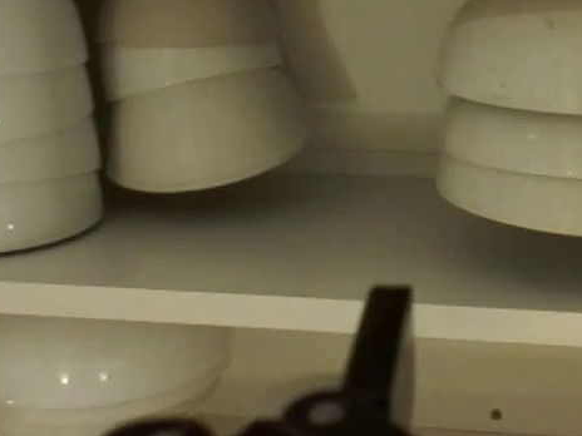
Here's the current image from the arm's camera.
farther one between pixel (x=157, y=73) and pixel (x=577, y=405): pixel (x=577, y=405)
closer one (pixel (x=370, y=415), the leaning bowls at pixel (x=198, y=93)): pixel (x=370, y=415)
pixel (x=443, y=373) z-depth: 769 millimeters
camera depth of pixel (x=151, y=62): 613 millimeters
pixel (x=186, y=138) camera distance: 610 millimeters
